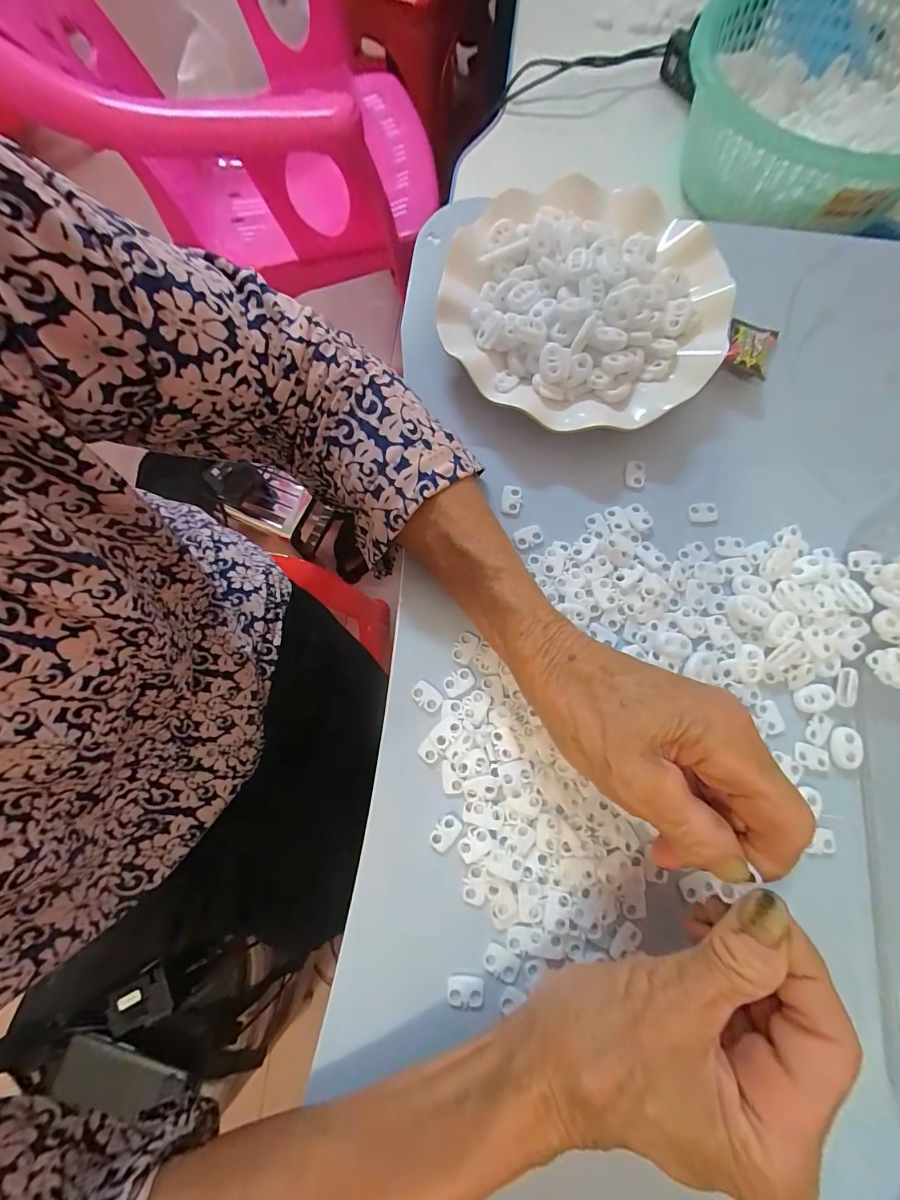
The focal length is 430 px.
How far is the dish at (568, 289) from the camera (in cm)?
29.0
